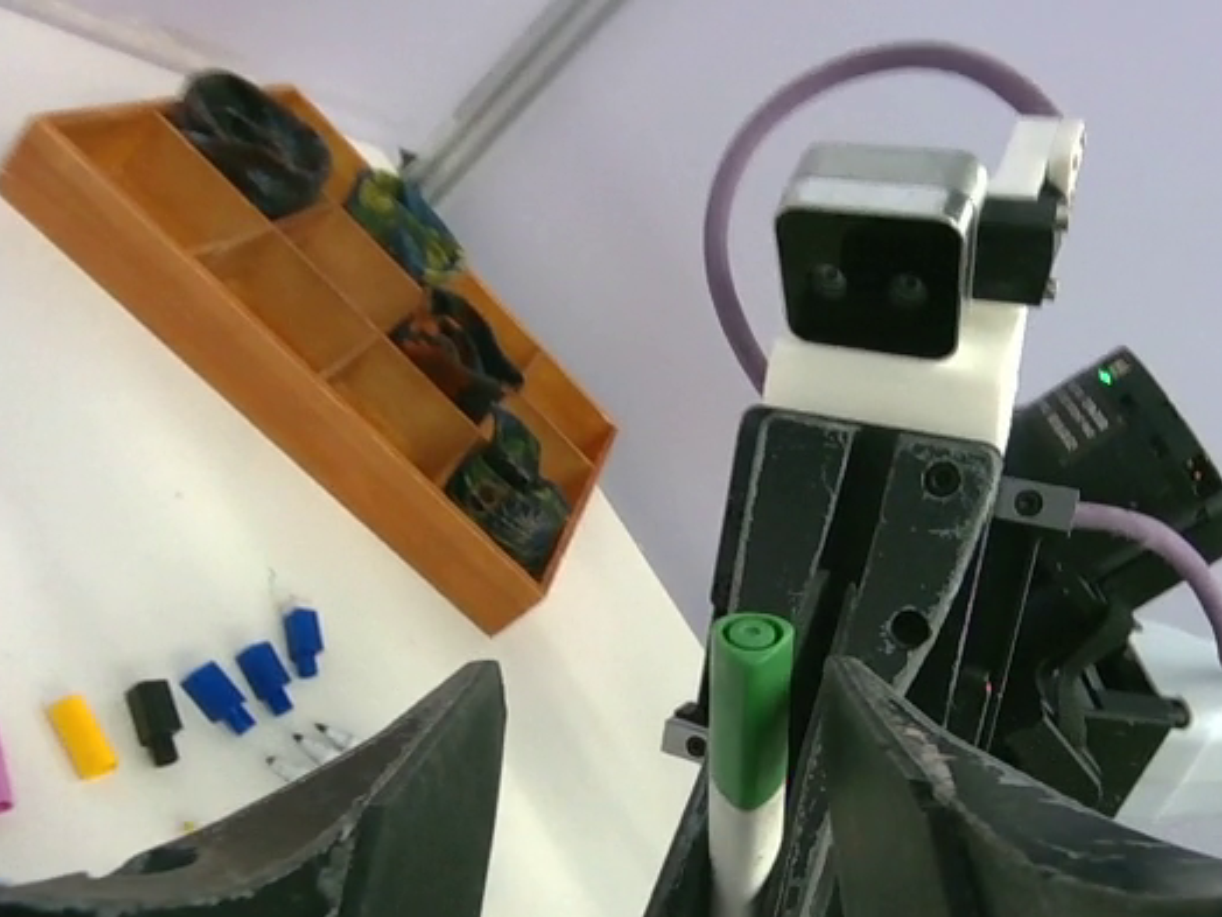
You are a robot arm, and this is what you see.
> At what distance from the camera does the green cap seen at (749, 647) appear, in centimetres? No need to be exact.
13 cm
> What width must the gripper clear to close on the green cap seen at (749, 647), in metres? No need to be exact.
0.01 m
